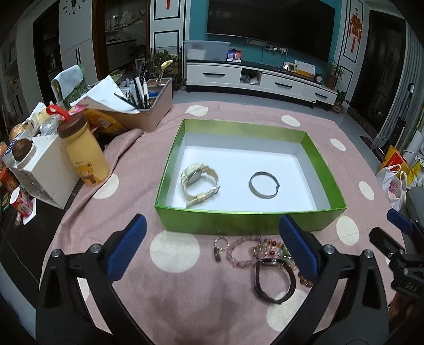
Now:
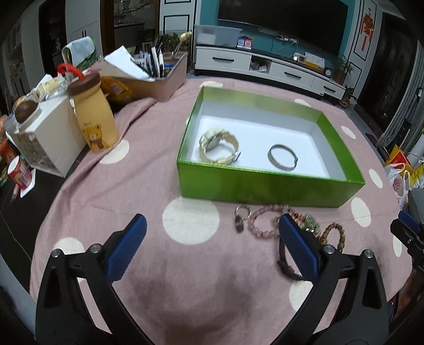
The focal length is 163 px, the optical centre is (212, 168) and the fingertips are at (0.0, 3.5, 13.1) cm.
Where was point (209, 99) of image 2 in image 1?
[191, 130]
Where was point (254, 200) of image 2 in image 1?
[232, 232]
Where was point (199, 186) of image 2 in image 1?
[179, 224]
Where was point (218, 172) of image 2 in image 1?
[195, 214]
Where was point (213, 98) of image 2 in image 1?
[195, 128]
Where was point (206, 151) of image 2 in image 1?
[187, 186]
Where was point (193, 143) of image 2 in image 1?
[176, 177]
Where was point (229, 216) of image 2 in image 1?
[209, 248]
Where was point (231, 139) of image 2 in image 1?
[211, 172]
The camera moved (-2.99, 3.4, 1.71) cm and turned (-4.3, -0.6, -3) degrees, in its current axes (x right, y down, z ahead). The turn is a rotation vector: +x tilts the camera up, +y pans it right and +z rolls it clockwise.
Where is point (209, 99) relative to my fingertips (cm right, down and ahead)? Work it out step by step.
In image 1: (191, 130)
Lens distortion: too large to triangulate
Depth by eye ≈ 31.1 cm
Right of the camera ≈ -0.6 cm
Down from the camera ≈ -13.8 cm
From the fingertips = (right, down, depth) - fingertips = (-0.6, -13.8, 31.1) - (0.0, 3.5, 13.1) = (-0.6, -17.3, 18.0) cm
Between the fingers? no
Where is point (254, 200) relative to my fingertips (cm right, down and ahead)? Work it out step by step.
In image 1: (232, 232)
Lens distortion: small
With the camera's turn undone = (232, 232) rotated by (4.3, 0.6, 3) degrees = (230, 219)
Parallax in x = 230 - 254 = -24 px
Pixels from centre = 230 - 212 = 18 px
Depth = (focal length * move right - pixels from centre * move ahead) / parallax = (163 * (-2.99) - 18 * 1.71) / (-24) = (-487.37 - 30.78) / (-24) = -518.15 / (-24) = 21.6 cm
Right of the camera ≈ 5.8 cm
Down from the camera ≈ 4.4 cm
From the fingertips = (right, down, depth) - fingertips = (5.8, 4.4, 21.6) - (0.0, 3.5, 13.1) = (5.8, 0.9, 8.5) cm
Between the fingers? no
